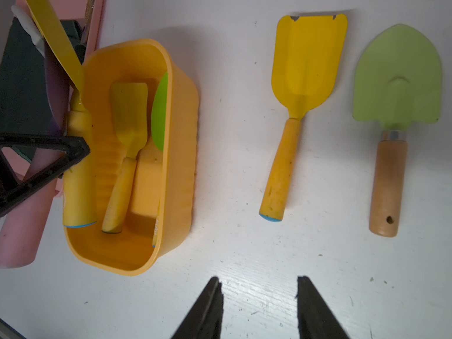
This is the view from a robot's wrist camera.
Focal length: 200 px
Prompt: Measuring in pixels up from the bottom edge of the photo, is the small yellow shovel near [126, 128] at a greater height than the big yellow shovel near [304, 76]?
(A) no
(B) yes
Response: A

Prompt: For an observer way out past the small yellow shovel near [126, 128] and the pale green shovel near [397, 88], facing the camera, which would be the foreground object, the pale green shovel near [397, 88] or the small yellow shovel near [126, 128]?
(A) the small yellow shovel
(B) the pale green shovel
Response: A

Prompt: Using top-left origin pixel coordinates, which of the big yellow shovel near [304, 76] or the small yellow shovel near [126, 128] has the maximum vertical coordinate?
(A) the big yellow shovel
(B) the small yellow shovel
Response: B

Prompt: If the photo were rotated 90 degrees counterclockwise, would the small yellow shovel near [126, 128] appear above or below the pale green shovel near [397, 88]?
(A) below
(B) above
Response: A

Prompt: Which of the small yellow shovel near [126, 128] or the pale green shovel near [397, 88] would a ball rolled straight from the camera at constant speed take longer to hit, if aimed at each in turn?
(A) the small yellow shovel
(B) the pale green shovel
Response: A

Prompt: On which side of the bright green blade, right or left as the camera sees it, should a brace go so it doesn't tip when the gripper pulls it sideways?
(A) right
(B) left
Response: A

